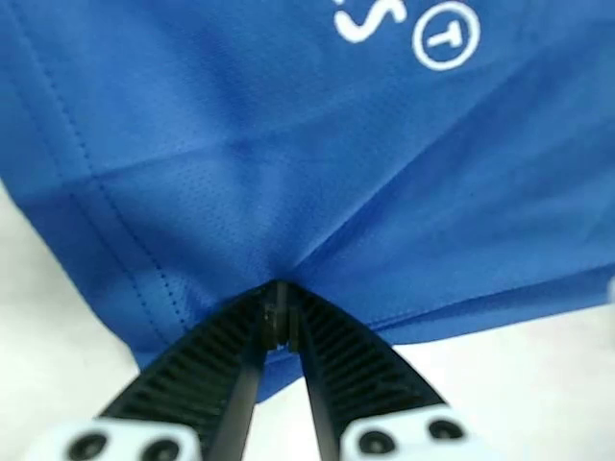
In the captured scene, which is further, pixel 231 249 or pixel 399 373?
pixel 231 249

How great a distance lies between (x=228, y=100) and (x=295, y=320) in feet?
0.185

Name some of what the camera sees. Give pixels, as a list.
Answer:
- small circled letter (444, 36)

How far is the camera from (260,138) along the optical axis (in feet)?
0.340

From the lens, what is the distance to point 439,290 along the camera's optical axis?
128mm

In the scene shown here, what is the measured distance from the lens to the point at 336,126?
10.5 centimetres

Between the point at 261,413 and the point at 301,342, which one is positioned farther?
the point at 261,413

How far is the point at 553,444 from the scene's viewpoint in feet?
0.473

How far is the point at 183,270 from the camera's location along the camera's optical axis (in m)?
0.113

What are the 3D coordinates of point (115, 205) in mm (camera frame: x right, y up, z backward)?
(-44, 6, -101)

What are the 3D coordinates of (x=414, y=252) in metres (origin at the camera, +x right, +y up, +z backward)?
(0.031, -0.006, -0.125)

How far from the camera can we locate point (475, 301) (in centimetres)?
13.0

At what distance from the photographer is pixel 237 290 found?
0.119 m

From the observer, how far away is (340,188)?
0.366ft

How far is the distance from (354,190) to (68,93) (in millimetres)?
68

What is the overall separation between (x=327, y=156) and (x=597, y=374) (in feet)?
0.344

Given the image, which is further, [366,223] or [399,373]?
[366,223]

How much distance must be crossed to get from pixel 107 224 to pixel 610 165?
135 millimetres
